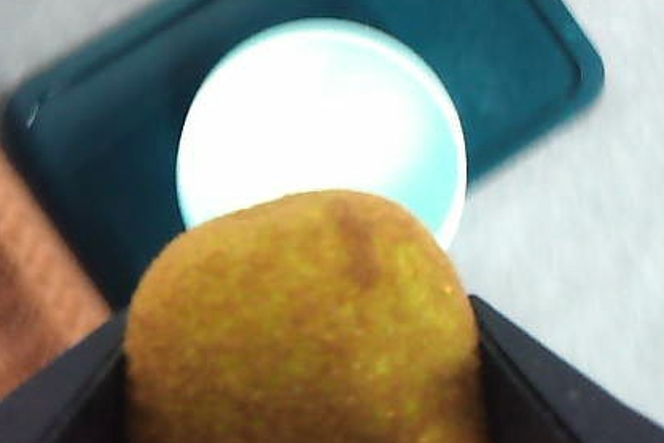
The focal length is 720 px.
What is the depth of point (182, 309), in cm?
9.7
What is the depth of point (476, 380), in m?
0.101
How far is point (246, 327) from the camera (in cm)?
9.4
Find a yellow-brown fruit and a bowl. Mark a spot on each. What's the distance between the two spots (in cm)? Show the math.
Yellow-brown fruit: pixel (304, 368), depth ≈ 9.2 cm
Bowl: pixel (320, 129), depth ≈ 34.8 cm
Gap in the image plane ≈ 3.7 cm
Depth gap = 34.8 − 9.2 = 25.6 cm
Straight-line distance = √(gap in the image plane² + depth gap²) = √(3.7² + 25.6²) = 25.9 cm
